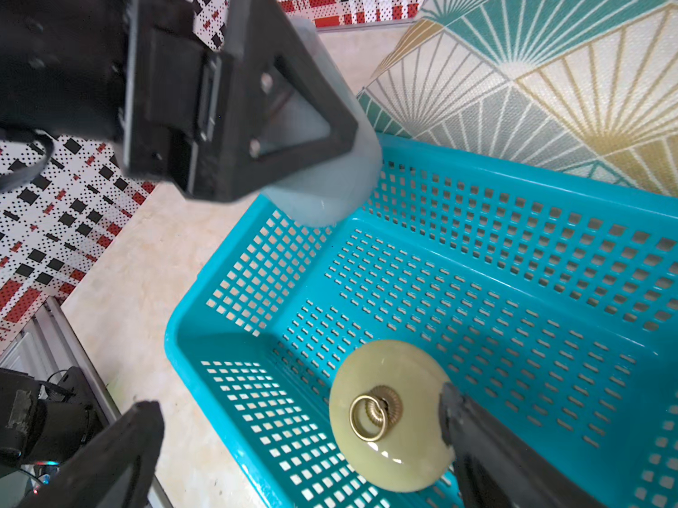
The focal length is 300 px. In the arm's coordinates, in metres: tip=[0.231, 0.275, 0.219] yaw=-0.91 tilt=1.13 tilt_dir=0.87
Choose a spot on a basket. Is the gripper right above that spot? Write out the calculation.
Basket: pixel (557, 283)
Spot straight below the gripper: (378, 454)
Offset right in the image ≈ 0.145 m
Offset up in the image ≈ 0.108 m
Image right, in the arm's axes = (cos(yaw), sin(yaw)) = (cos(-0.91), sin(-0.91)) = (0.614, -0.790)
Image up, in the arm's axes = (-sin(yaw), cos(yaw)) = (0.790, 0.614)
Move = offset right · image right + offset up · image up = 0.145 · (0.614, -0.790) + 0.108 · (0.790, 0.614) = (0.174, -0.048) m
Target = tip + move = (0.231, 0.275) + (0.174, -0.048) = (0.405, 0.227) m
Distance to move = √(0.174² + (-0.048)²) = 0.180 m
Lined up (within 0.02 m)? 0.180 ≥ 0.02, so no
